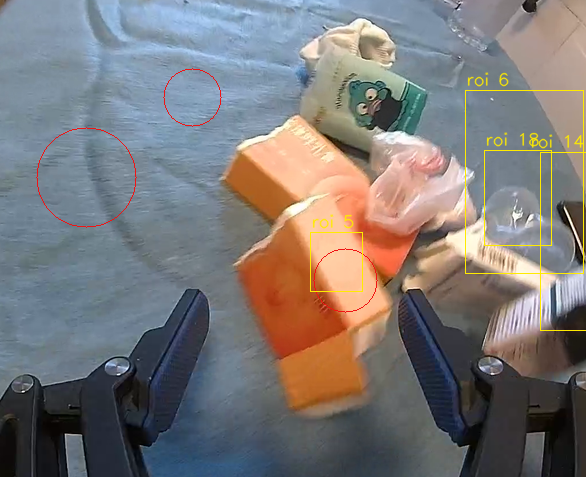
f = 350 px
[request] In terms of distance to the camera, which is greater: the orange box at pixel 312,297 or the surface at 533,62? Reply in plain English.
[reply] The surface at 533,62 is more distant.
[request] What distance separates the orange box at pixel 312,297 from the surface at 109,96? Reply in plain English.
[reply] Just about 0.174 m.
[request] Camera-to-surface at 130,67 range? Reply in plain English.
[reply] It's roughly 0.203 m from the lens.
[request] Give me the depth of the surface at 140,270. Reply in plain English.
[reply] The surface at 140,270 sits about 0.156 m away.
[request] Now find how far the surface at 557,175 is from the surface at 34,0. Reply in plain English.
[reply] Roughly 0.607 m in a straight line.
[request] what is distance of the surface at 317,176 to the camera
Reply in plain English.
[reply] Estimated at 0.183 m.
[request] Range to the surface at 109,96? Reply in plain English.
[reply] It's roughly 0.188 m from the lens.
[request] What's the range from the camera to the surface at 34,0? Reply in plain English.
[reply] 0.198 m.
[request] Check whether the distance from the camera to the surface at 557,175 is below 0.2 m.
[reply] No.
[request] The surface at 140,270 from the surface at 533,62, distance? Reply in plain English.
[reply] That's roughly 0.791 m.
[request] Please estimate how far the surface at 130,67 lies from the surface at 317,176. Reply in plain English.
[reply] My estimate is 0.152 m.
